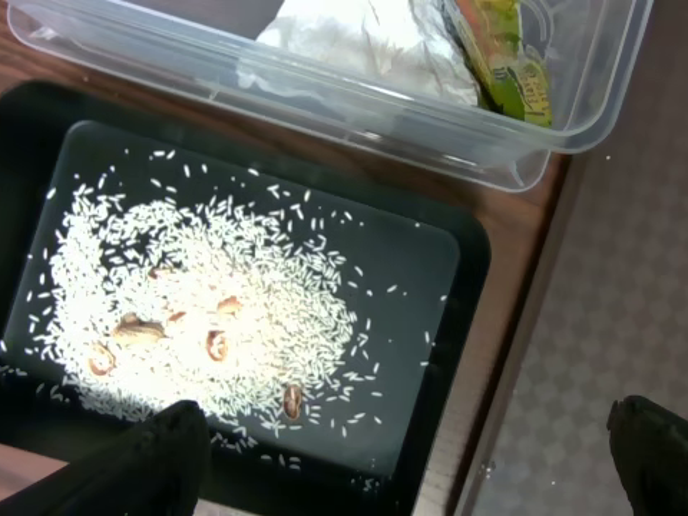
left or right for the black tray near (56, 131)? Left.
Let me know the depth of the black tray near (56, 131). About 27.2 cm.
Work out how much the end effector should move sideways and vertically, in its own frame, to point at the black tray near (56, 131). 20.7 cm to the left, 2.0 cm up.
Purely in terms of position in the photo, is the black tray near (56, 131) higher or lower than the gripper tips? Higher.
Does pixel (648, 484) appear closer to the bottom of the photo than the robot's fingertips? Yes.
